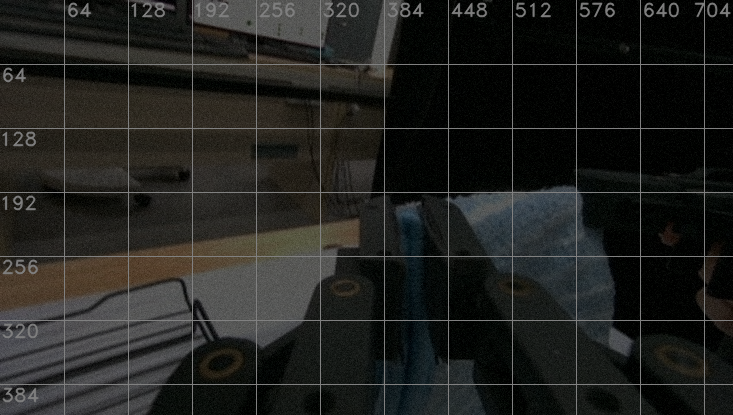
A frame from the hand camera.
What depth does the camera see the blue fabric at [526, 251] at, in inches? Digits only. 5.9
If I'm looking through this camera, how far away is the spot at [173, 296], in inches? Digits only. 15.5
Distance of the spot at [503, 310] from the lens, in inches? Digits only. 2.5
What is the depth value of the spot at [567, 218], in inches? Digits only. 6.5
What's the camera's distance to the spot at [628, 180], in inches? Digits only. 6.6
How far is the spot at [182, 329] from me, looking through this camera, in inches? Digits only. 14.0
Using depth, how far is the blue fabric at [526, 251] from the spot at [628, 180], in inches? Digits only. 2.5
